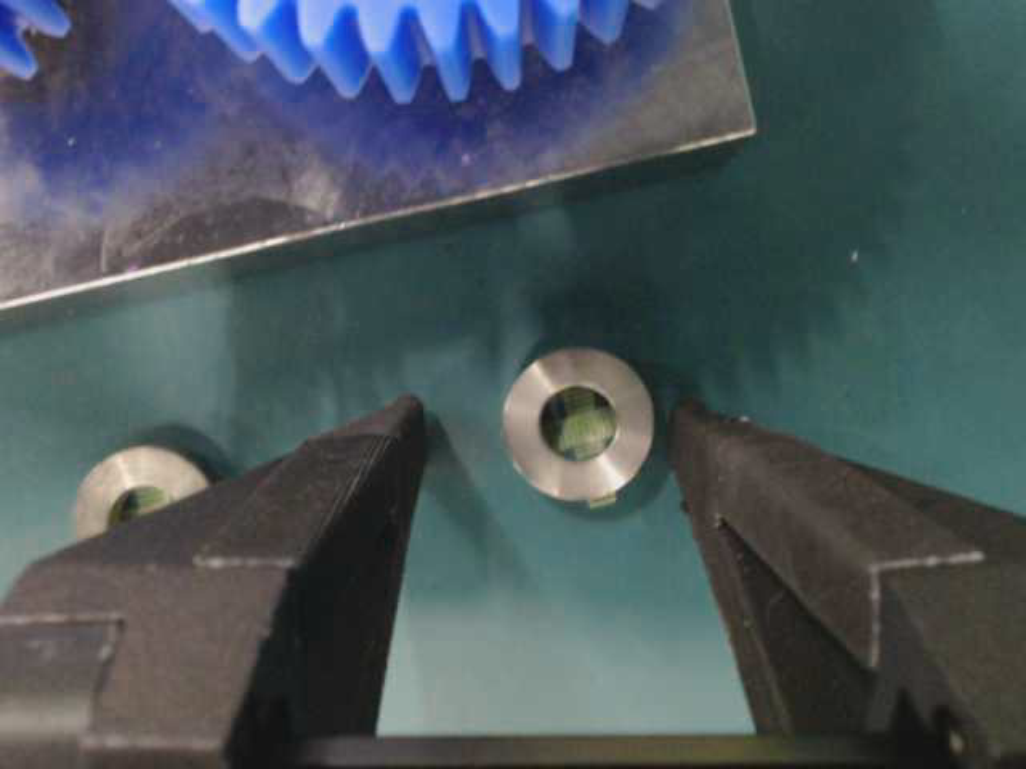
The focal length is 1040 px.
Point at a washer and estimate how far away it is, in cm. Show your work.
Location: (593, 479)
Endpoints: (578, 348), (578, 500)
Span in pixels = 500 − 348 = 152 px
Actual span ≈ 2.4 cm
Depth = focal length × actual span / span in pixels = 1040 × 2.4 / 152 = 16.4 cm
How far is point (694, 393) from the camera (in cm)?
16.9
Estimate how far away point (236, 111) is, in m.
0.14
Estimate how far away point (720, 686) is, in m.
0.17
